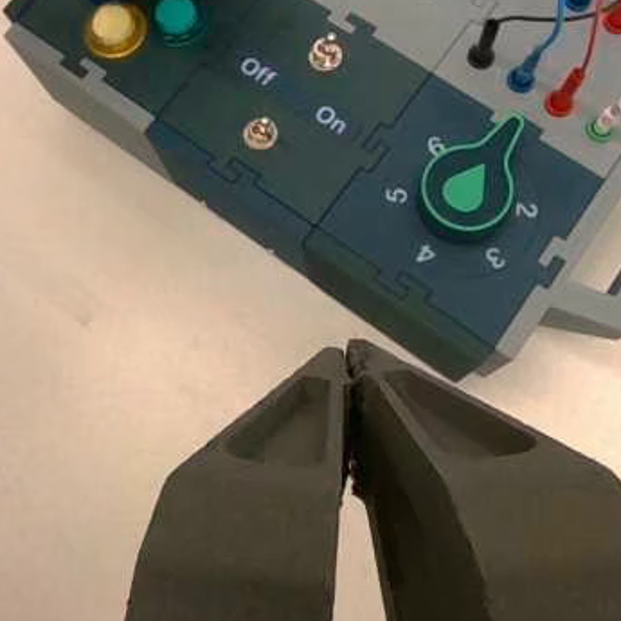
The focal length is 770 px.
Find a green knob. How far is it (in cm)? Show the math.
Position in the image: (468, 173)
Edge pixels: (426, 168), (513, 181)
Size in pixels = sqrt((513 - 426)^2 + (181 - 168)^2) = 88 px
Physical size: about 4.0 cm
Depth = focal length * physical size / size in pixels = 770 * 4.0 / 88 = 35.0 cm
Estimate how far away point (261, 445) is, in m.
0.092
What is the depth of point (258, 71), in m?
0.392
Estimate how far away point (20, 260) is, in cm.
46.4
